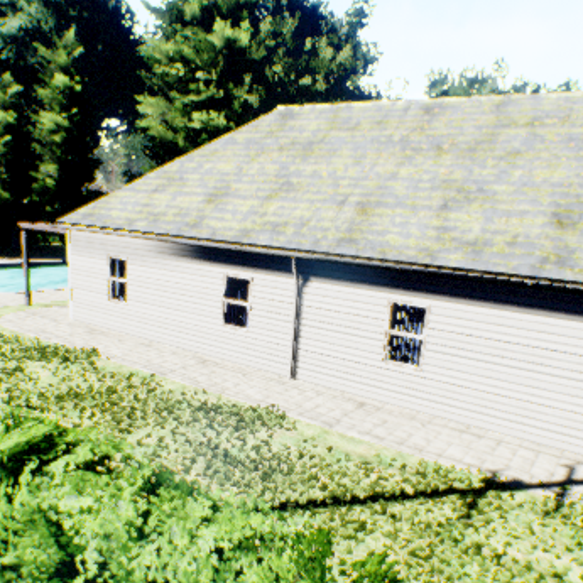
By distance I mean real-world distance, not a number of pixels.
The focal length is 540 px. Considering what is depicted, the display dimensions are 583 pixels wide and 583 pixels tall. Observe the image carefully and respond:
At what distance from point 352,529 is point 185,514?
3.62 m

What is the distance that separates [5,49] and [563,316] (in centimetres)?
5094

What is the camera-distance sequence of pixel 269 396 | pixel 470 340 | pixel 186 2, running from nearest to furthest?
1. pixel 470 340
2. pixel 269 396
3. pixel 186 2

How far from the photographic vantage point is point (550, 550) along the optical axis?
7310 mm

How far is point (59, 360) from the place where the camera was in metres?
14.3

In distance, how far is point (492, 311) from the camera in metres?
11.5

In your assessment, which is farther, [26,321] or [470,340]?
[26,321]

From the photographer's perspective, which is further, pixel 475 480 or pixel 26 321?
pixel 26 321

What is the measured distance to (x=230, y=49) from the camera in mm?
44447

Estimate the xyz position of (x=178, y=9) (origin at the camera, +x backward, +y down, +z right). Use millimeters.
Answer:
(-45659, -22039, -9062)

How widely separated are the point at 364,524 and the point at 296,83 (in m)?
44.2

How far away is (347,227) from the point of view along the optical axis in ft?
45.2

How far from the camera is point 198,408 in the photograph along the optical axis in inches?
460

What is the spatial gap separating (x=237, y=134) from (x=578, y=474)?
14.9 m

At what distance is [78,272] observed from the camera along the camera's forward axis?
1903 centimetres

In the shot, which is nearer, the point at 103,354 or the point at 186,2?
the point at 103,354

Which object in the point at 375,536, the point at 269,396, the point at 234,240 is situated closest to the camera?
the point at 375,536

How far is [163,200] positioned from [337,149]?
18.7 feet

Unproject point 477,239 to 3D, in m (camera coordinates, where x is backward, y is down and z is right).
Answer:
(-12.09, -1.07, 4.03)

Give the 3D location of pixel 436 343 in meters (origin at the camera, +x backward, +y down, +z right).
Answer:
(-12.24, 1.23, 3.27)

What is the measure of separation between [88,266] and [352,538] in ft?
47.7

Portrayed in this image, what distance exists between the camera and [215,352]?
15872 mm

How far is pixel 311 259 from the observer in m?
13.4
